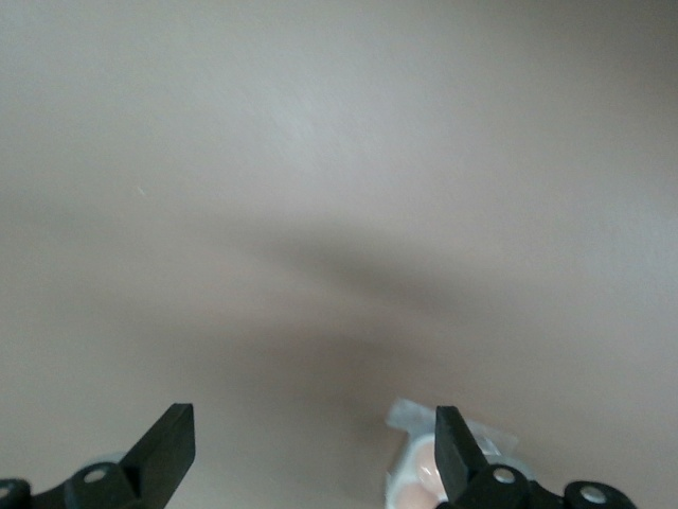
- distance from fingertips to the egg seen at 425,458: 24.5cm
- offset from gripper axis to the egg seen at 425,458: right by 8.4cm, down by 13.2cm
